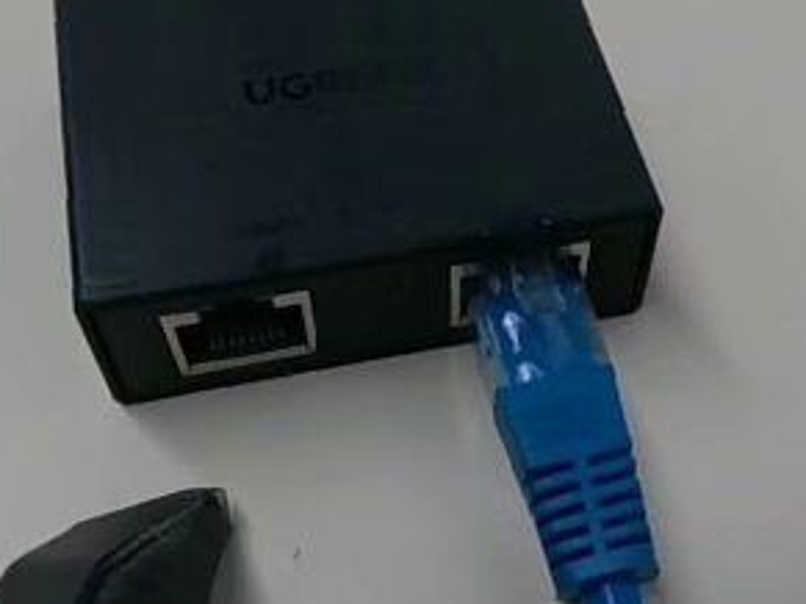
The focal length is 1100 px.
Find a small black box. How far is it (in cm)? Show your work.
Position in the image: (311, 128)
Opposite edges: (71, 189), (623, 115)
Apparent span = √((623 − 71)² + (189 − 115)²) = 557 px
True span ≈ 5.4 cm
Depth = focal length × true span ÷ apparent span = 1100 × 5.4 ÷ 557 = 10.7 cm
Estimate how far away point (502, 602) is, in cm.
10.4
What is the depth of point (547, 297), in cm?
10.7
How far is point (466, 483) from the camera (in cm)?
11.0
